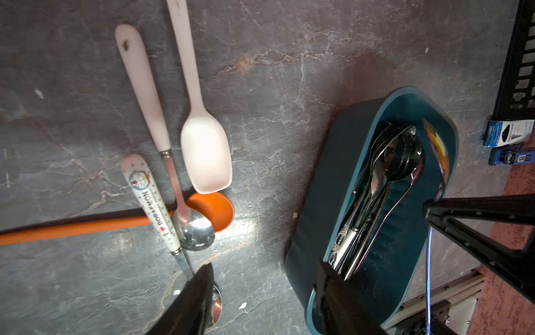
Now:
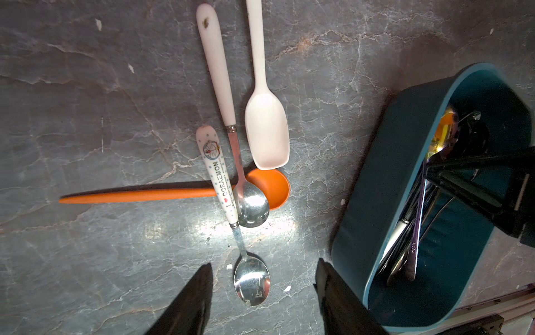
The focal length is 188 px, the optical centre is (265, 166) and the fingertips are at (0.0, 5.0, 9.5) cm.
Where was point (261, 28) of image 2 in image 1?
[192, 49]
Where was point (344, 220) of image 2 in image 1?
[295, 233]
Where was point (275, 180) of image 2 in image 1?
[218, 203]
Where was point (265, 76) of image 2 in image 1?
[201, 98]
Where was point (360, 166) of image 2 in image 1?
[310, 180]
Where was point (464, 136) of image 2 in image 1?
[401, 149]
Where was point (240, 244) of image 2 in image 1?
[185, 270]
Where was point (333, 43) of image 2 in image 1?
[274, 62]
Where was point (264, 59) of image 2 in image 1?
[198, 81]
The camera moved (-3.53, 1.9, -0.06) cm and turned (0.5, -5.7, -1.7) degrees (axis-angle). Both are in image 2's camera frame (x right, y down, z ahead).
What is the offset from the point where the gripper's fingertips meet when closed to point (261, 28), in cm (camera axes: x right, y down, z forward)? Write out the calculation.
Match in image 1: (192, 49)
Lens distortion: small
Without the rotation = (192, 49) rotated by (-0.5, 5.7, 1.7) degrees = (216, 53)
Shift in x = 216 - 261 = -45 px
Pixels from centre = 216 - 265 = -49 px
Depth = (focal length * move right - pixels from centre * move ahead) / shift = (188 * (-3.53) - (-49) * (-0.06)) / (-45) = (-663.64 - 2.94) / (-45) = -666.58 / (-45) = 14.8 cm
Right of the camera ≈ -0.3 cm
Down from the camera ≈ -10.2 cm
From the fingertips = (right, down, depth) - fingertips = (-0.3, -10.2, 14.8) - (0.0, 5.0, 9.5) = (-0.3, -15.2, 5.3) cm
Between the fingers? no
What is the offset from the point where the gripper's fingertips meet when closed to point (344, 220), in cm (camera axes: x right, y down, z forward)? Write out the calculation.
Match in image 1: (295, 233)
Lens distortion: small
Without the rotation = (295, 233) rotated by (-0.5, 5.7, 1.7) degrees = (313, 237)
Shift in x = 313 - 344 = -31 px
Pixels from centre = 313 - 265 = 48 px
Depth = (focal length * move right - pixels from centre * move ahead) / shift = (188 * (-3.53) - 48 * (-0.06)) / (-31) = (-663.64 - (-2.88)) / (-31) = -660.76 / (-31) = 21.3 cm
Right of the camera ≈ 8.9 cm
Down from the camera ≈ 5.7 cm
From the fingertips = (right, down, depth) - fingertips = (8.9, 5.7, 21.3) - (0.0, 5.0, 9.5) = (8.9, 0.7, 11.8) cm
Between the fingers? no
